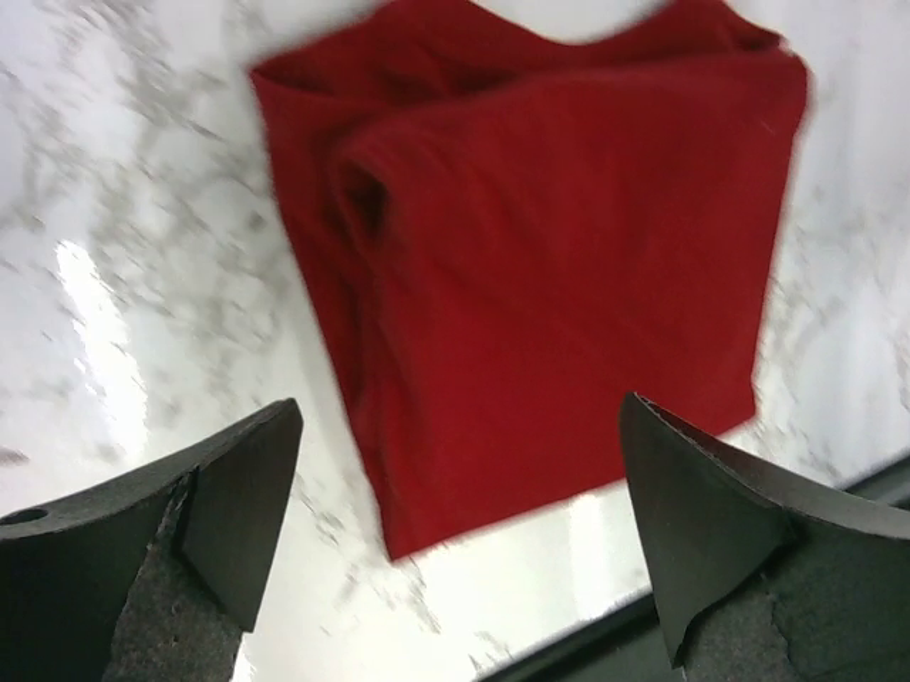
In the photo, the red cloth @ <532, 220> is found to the right of the gripper.
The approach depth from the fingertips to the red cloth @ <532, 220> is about 10.9 centimeters.
